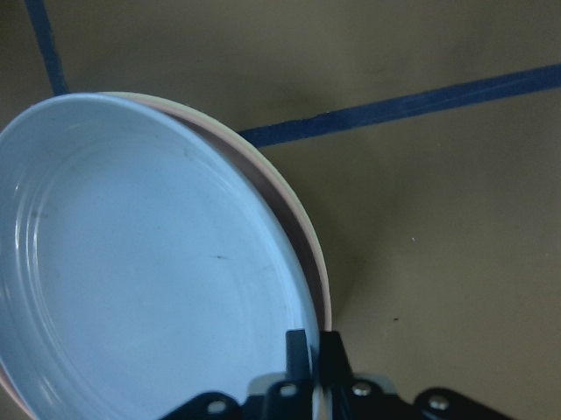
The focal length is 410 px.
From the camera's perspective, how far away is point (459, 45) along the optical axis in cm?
18.0

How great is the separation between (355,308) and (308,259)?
50 millimetres

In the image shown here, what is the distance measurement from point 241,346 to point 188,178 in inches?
3.49

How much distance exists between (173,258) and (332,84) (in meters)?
0.117

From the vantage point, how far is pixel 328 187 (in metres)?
0.206

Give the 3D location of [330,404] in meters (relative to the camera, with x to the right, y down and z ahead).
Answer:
(0.015, 0.061, 0.127)

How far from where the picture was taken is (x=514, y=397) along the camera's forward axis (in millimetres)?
219

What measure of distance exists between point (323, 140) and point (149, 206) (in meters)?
0.092

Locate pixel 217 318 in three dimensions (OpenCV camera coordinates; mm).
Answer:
(-33, 55, 209)

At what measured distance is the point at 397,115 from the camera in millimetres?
192

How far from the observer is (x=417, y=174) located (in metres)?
0.197

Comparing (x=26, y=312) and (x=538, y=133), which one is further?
(x=26, y=312)

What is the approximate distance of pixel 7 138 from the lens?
0.614 ft

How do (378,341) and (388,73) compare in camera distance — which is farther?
(378,341)

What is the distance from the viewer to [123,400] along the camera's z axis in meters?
0.229

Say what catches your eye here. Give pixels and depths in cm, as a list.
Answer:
- blue plate (150, 272): 21.3 cm
- pink plate (294, 220): 18.9 cm

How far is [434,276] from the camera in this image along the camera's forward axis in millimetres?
209

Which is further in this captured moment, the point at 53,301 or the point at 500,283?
the point at 53,301
